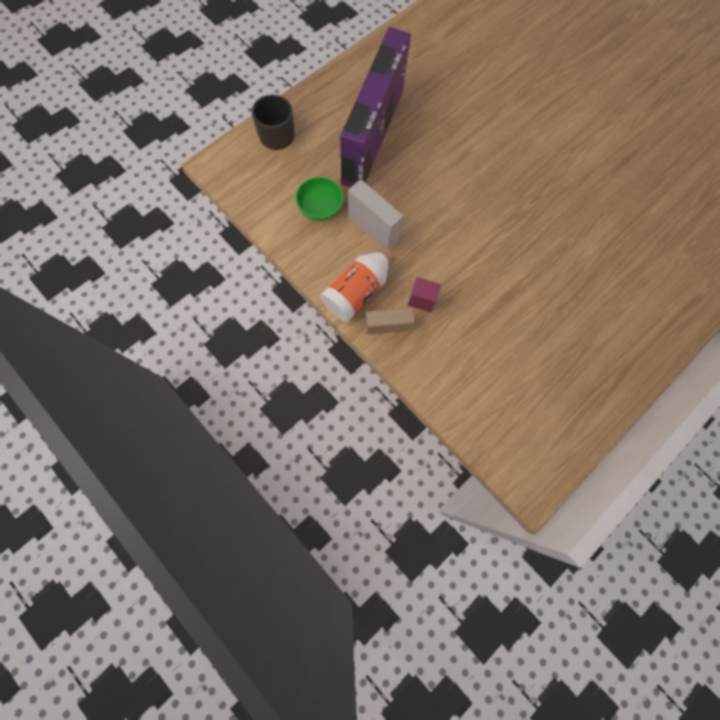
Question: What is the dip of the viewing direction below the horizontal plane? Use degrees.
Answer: 75

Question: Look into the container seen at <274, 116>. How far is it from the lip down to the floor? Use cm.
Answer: 5.2

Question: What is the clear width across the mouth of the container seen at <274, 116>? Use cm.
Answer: 6.0

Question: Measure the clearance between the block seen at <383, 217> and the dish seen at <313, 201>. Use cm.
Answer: 1.3

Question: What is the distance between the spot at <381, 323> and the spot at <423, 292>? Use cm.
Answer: 8.0

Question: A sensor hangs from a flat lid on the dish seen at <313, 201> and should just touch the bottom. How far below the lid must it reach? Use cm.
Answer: 1.9

